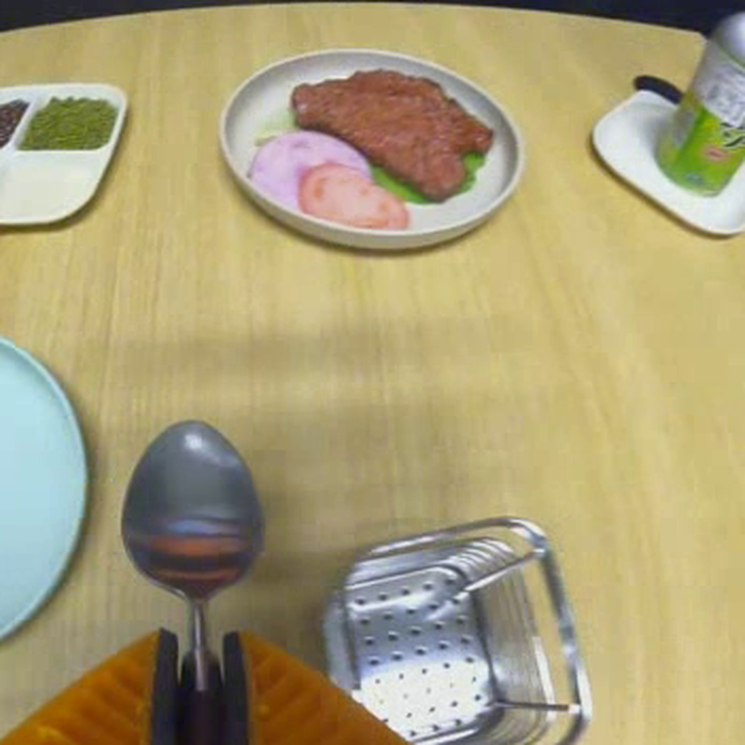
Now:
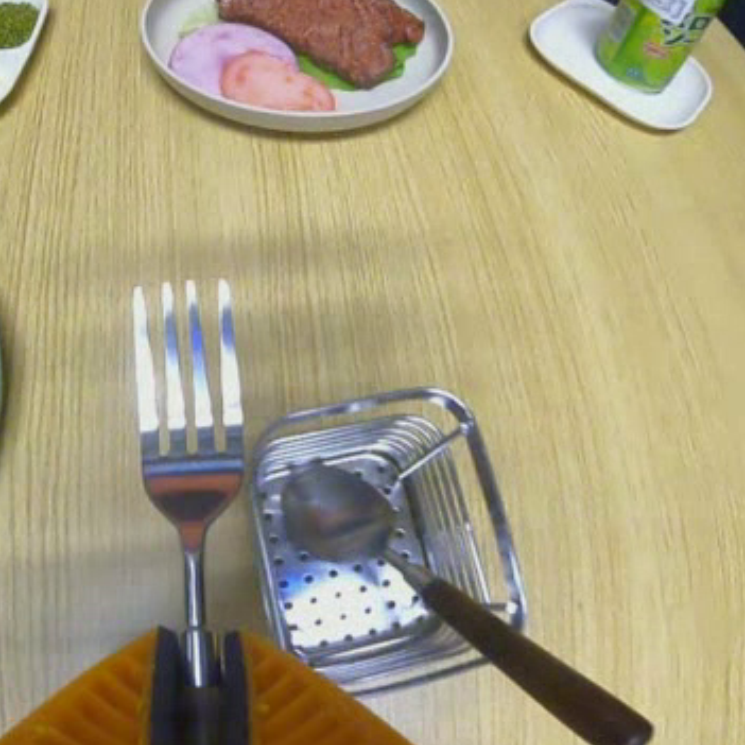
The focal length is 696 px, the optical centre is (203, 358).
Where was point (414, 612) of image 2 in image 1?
[476, 709]
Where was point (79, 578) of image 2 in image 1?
hidden
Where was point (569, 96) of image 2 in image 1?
[632, 203]
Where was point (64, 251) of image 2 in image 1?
[147, 363]
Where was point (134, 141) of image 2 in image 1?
[214, 252]
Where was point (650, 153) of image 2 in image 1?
[708, 258]
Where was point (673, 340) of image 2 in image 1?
[727, 447]
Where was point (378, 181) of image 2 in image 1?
[451, 295]
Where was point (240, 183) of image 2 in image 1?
[318, 300]
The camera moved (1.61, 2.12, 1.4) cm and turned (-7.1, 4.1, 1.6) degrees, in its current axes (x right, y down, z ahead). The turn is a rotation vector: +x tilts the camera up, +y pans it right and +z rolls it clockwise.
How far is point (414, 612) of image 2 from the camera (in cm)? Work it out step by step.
In image 1: (476, 709)
Lens distortion: too large to triangulate
Depth by eye ≈ 27.3 cm
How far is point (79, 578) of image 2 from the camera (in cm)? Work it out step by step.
In image 1: hidden, so can't triangulate
Depth by eye ≈ 29.4 cm
